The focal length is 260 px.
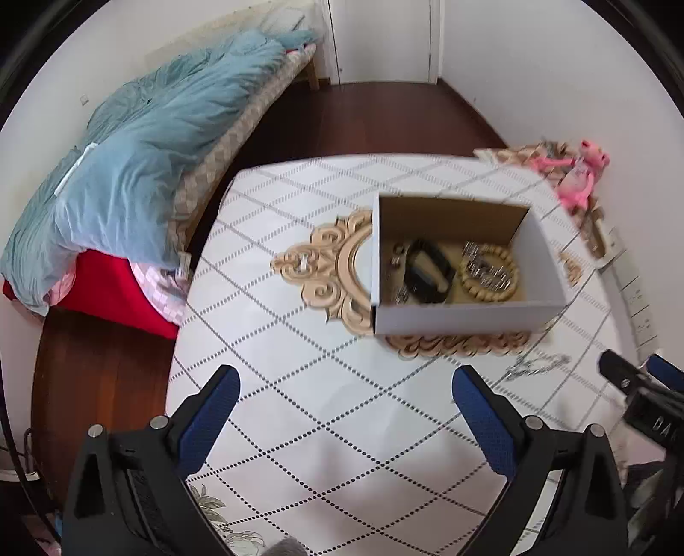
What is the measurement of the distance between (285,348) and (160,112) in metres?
0.554

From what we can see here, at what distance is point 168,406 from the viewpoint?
0.733 feet

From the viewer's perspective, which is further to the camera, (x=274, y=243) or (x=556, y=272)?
(x=274, y=243)

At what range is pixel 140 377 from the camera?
0.703m

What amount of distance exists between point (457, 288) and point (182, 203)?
0.488m

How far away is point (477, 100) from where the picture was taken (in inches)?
46.27

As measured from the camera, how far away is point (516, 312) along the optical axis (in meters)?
0.184

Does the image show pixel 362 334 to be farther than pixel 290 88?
No

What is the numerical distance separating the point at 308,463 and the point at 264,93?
1.020 metres

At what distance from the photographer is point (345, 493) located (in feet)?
0.585

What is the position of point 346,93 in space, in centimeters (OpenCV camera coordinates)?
(1.9, -154.8, 162.9)

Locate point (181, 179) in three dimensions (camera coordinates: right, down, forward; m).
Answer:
(-0.316, -0.216, 0.406)

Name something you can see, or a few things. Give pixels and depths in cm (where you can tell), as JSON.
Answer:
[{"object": "pink plush toy", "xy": [584, 175]}, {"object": "silver chain", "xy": [535, 366]}, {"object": "blue quilt", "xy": [141, 141], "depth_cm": 28.6}, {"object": "white cardboard box", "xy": [466, 317], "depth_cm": 19.7}, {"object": "black band", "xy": [428, 270]}, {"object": "patterned table", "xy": [321, 394], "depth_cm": 22.6}]

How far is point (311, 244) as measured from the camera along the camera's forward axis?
31.0cm

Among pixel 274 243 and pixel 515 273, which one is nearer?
pixel 515 273

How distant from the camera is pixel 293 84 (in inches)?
68.55

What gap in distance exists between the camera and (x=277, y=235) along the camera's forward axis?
1.057 feet

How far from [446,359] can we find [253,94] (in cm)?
89.9
